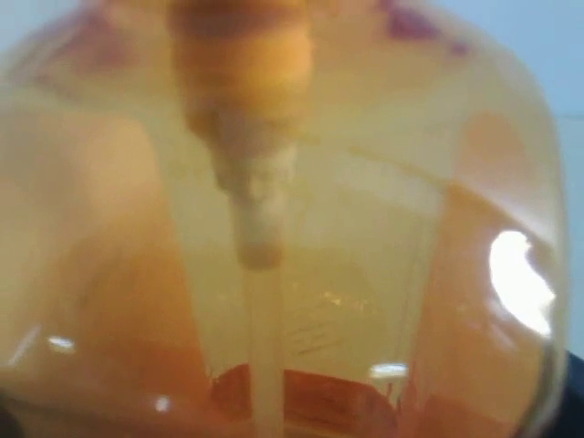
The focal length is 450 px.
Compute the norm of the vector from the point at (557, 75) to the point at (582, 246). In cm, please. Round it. 22
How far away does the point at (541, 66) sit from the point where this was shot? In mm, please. 442
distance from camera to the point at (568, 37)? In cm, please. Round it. 42
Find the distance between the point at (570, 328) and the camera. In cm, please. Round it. 25
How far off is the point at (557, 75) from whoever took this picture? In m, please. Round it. 0.45
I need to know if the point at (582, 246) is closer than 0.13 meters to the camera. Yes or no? No.
